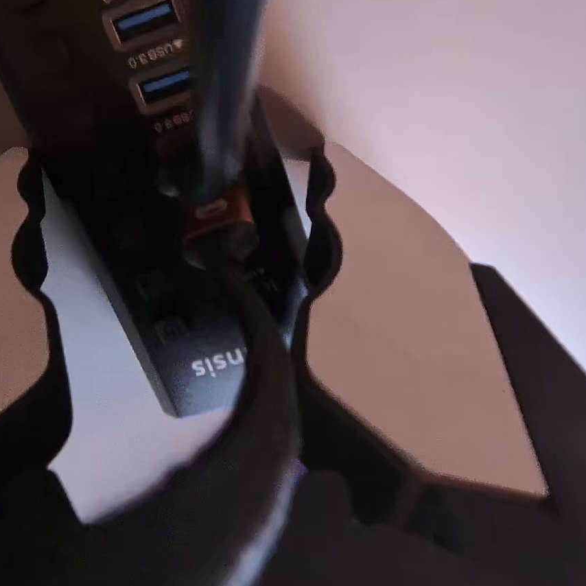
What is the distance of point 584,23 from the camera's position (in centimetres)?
14.1

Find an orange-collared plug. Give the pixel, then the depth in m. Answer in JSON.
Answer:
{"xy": [221, 214], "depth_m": 0.117}

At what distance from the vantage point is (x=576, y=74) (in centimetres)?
14.8

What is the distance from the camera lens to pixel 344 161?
11.9 cm

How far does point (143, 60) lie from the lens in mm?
102

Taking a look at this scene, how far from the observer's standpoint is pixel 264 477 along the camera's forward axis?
0.197 ft

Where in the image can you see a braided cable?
[261, 453]

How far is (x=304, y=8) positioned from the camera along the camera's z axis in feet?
0.41

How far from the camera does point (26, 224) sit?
0.298 ft

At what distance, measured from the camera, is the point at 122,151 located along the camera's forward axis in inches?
4.43
